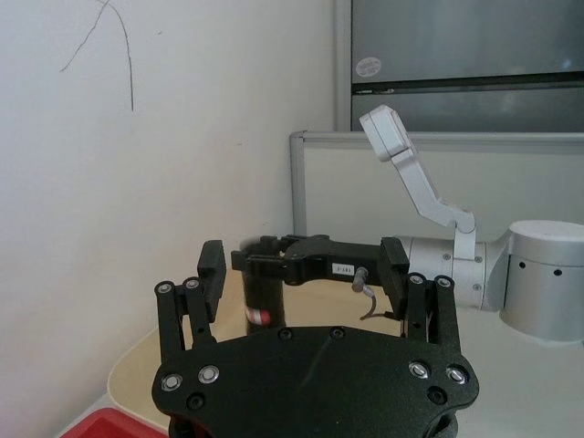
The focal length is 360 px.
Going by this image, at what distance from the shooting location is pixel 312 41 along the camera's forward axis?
2.733 feet

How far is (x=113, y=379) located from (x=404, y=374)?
32.1cm

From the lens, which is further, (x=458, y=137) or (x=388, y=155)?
(x=458, y=137)

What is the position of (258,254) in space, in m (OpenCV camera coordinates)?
(-0.033, 0.039, 0.344)

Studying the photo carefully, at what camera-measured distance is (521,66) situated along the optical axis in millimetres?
873

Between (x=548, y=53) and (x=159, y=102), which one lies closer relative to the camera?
(x=159, y=102)

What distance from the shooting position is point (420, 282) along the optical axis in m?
0.151

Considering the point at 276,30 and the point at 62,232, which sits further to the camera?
the point at 276,30

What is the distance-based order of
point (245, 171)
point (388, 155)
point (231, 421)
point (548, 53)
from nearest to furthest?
point (231, 421) → point (388, 155) → point (245, 171) → point (548, 53)

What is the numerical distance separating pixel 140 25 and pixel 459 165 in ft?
1.881

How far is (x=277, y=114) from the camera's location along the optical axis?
0.721m

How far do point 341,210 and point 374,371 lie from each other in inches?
27.75

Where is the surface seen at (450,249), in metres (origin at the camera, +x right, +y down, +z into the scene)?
(0.122, 0.028, 0.279)

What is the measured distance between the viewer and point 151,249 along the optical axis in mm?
465

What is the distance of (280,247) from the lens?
0.371m

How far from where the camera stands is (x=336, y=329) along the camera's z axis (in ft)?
0.383

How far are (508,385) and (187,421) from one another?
483 millimetres

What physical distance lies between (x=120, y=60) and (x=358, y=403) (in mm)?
411

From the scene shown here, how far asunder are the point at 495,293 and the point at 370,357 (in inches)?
7.92

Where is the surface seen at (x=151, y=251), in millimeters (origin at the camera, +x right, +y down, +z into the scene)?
(-184, 49, 464)

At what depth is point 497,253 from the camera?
0.260m

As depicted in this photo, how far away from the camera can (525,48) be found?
0.859 metres

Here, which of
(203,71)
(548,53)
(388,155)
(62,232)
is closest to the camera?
(388,155)
